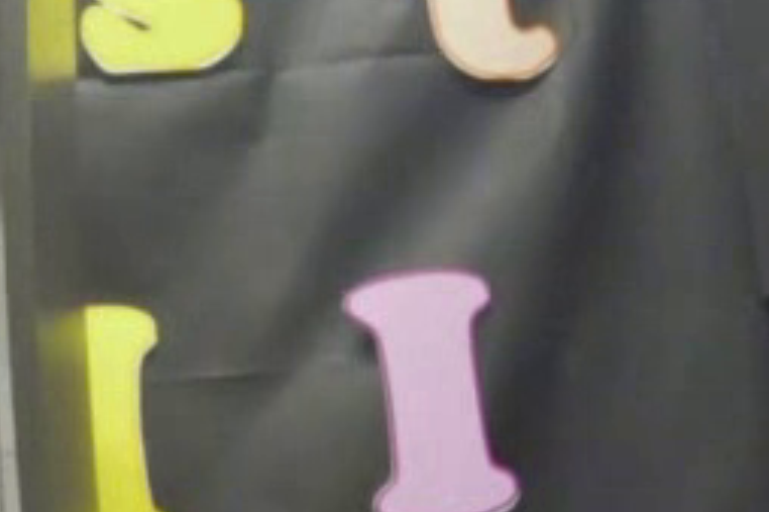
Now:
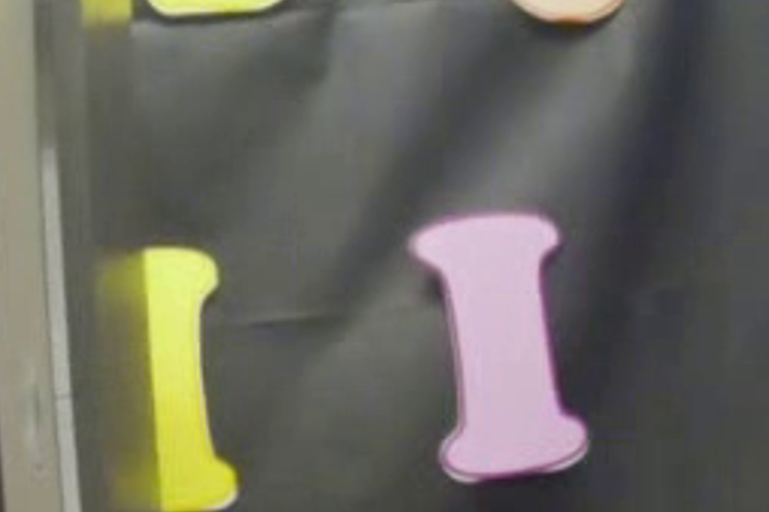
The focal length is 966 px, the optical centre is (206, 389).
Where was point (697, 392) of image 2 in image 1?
[627, 440]
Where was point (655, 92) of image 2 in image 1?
[587, 148]
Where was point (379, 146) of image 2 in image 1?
[317, 205]
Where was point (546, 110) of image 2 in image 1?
[480, 167]
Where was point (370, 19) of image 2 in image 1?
[309, 78]
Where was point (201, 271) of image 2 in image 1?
[141, 327]
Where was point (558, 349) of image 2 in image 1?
[489, 404]
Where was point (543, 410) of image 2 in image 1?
[474, 463]
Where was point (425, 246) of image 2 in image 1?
[359, 305]
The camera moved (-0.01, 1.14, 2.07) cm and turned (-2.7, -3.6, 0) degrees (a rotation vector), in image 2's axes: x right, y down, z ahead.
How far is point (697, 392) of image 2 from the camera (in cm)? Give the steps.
In image 1: (627, 440)
Lens distortion: too large to triangulate
Depth by eye ≈ 82.3 cm
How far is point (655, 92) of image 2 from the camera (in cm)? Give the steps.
In image 1: (587, 148)
Lens distortion: too large to triangulate
Depth by eye ≈ 83.4 cm
